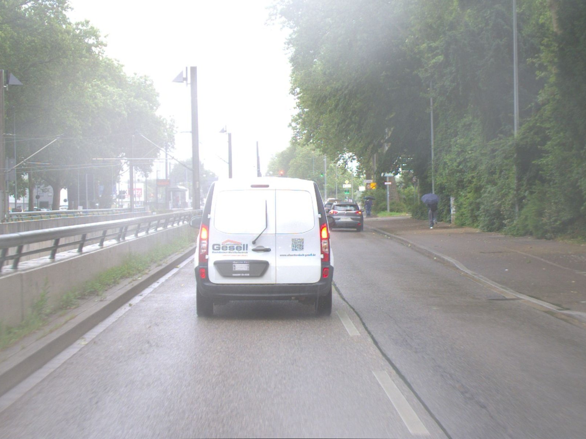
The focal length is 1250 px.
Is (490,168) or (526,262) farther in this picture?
(490,168)

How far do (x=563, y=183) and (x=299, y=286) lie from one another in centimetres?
2871

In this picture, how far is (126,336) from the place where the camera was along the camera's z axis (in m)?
14.5

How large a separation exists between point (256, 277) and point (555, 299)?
20.4 feet

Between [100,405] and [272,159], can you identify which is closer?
[100,405]

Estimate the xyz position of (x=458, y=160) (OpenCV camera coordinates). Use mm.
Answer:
(8033, -2854, 61084)

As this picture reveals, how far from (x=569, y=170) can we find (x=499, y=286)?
55.8 feet

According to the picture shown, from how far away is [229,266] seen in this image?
49.1 feet

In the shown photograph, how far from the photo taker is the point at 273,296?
14912 mm

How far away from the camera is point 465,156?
201 ft

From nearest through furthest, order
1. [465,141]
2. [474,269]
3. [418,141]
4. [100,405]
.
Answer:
1. [100,405]
2. [474,269]
3. [465,141]
4. [418,141]

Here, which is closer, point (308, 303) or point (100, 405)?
point (100, 405)

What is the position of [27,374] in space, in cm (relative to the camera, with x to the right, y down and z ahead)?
(-218, 126, 1027)

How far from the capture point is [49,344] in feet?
38.7

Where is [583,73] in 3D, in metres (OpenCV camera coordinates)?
(7.43, -3.71, 32.14)

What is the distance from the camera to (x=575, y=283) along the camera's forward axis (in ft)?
73.2

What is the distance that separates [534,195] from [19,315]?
33413mm

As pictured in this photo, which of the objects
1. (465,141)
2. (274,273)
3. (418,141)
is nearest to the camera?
(274,273)

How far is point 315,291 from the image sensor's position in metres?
15.0

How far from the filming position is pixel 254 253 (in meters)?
15.0

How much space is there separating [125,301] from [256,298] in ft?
9.92

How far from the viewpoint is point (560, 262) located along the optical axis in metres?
27.7

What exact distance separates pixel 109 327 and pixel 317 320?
2498mm
